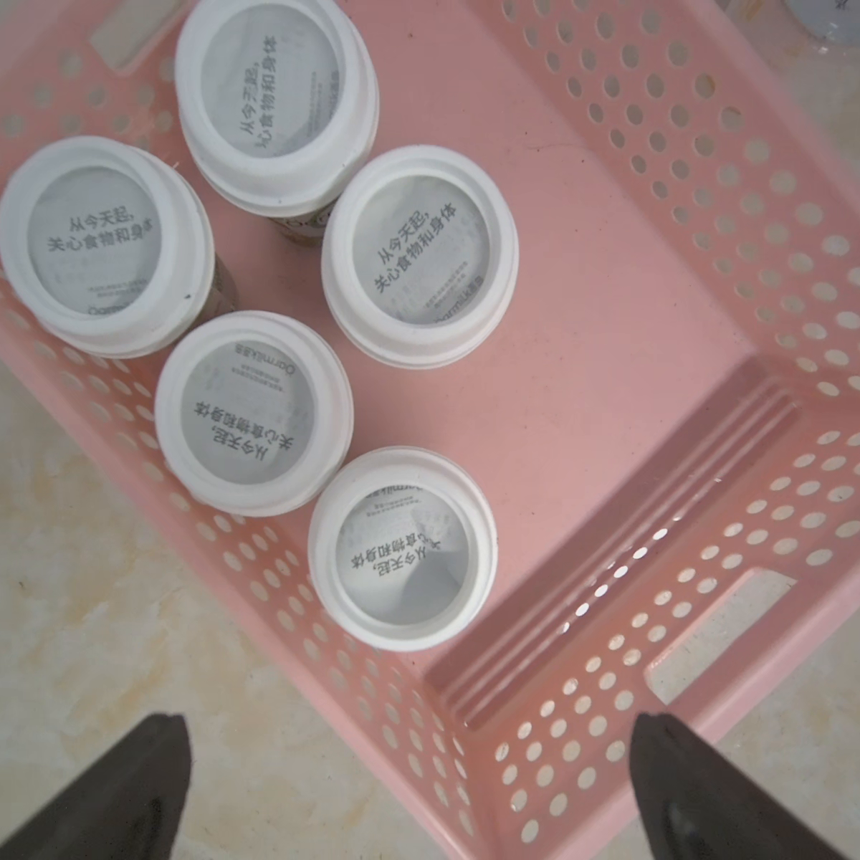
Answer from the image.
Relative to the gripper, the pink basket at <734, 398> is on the right.
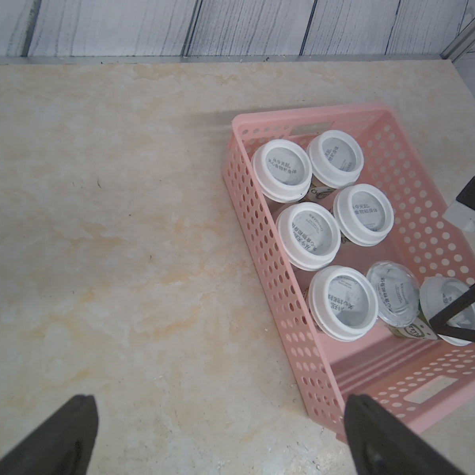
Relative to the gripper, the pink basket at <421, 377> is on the right.
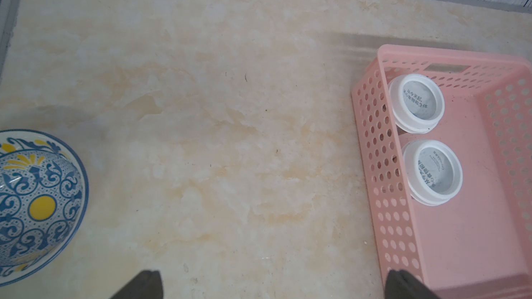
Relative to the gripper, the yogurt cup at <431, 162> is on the right.
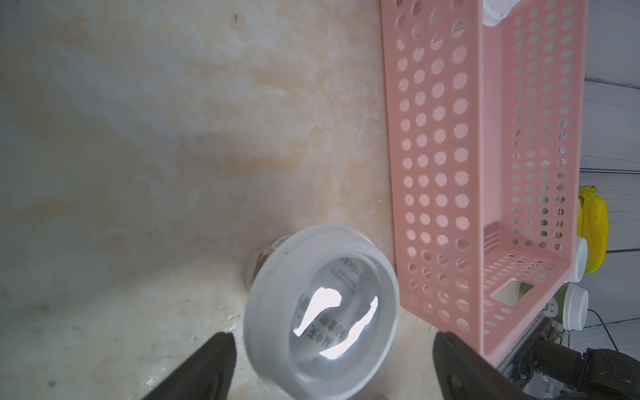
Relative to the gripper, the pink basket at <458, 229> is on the right.
